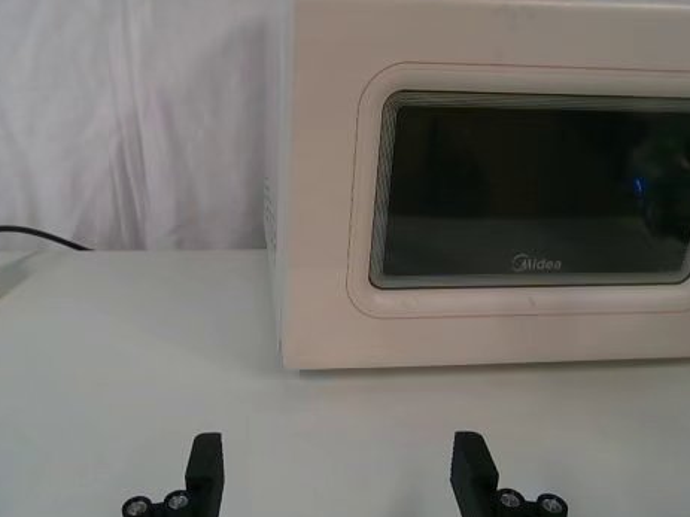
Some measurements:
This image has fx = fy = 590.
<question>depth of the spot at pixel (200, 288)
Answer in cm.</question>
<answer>53.2 cm</answer>
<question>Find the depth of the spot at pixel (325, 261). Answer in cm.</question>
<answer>36.1 cm</answer>
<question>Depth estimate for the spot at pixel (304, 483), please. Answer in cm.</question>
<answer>31.5 cm</answer>
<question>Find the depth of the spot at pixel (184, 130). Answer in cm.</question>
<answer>63.8 cm</answer>
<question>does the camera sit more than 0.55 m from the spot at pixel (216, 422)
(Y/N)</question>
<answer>N</answer>
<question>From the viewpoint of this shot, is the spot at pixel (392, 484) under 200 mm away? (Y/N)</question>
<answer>N</answer>
